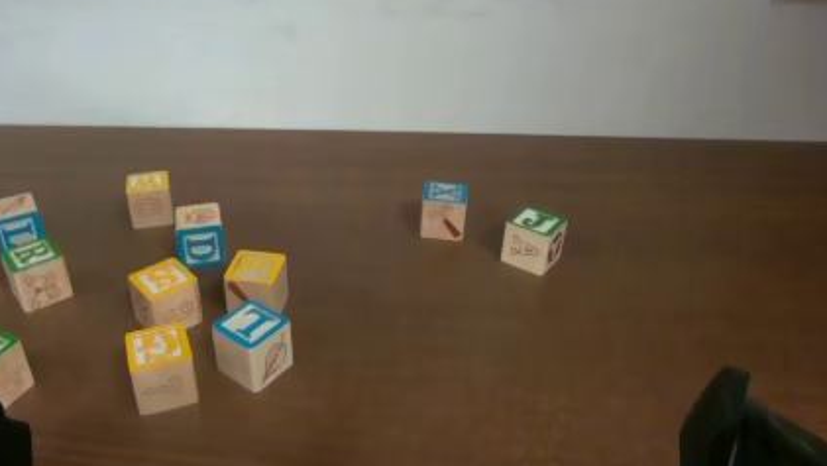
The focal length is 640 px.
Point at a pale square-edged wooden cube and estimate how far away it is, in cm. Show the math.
Position in the image: (252, 333)
Opposite edges: (220, 369), (287, 319)
Size in pixels = √((287 - 220)² + (369 - 319)²) = 84 px
Actual size ≈ 4.5 cm
Depth = focal length × actual size / size in pixels = 640 × 4.5 / 84 = 34.3 cm
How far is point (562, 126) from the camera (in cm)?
61.0
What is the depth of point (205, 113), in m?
0.64
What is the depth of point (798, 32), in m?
0.55
